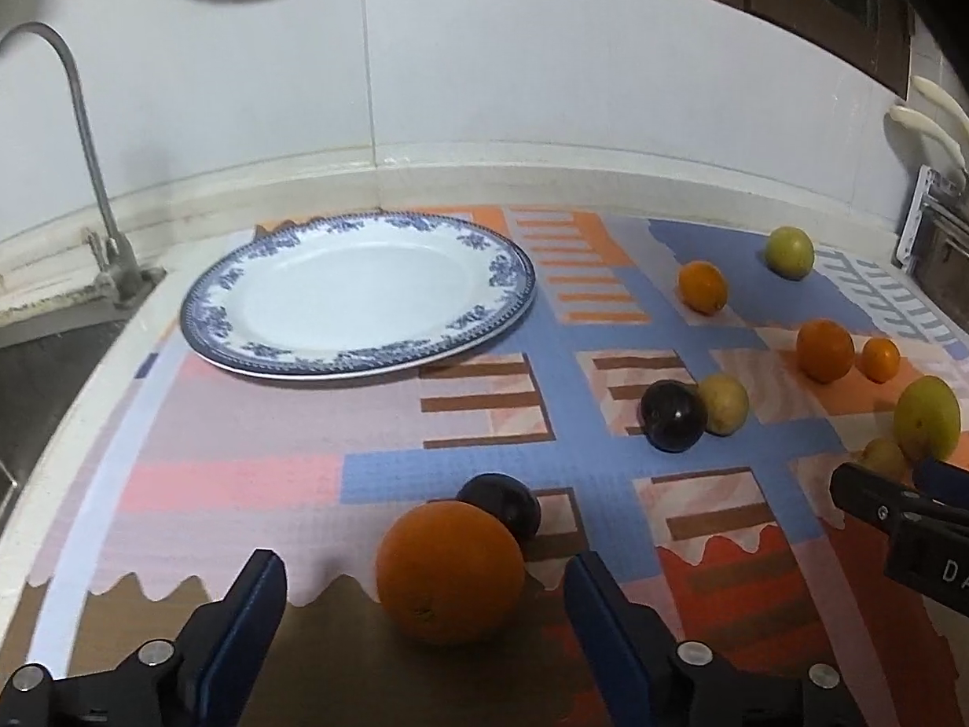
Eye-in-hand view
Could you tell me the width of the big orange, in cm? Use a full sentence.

The span of the big orange from edge to edge is 3.9cm.

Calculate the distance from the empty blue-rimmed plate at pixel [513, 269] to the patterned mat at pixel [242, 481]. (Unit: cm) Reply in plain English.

Straight-line distance, the empty blue-rimmed plate to the patterned mat: 19.9cm.

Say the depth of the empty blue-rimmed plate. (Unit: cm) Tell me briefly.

The camera depth at the empty blue-rimmed plate is 28.0cm.

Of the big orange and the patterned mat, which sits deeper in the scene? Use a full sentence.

In this photo, of the big orange and the patterned mat, the more distant one is the patterned mat.

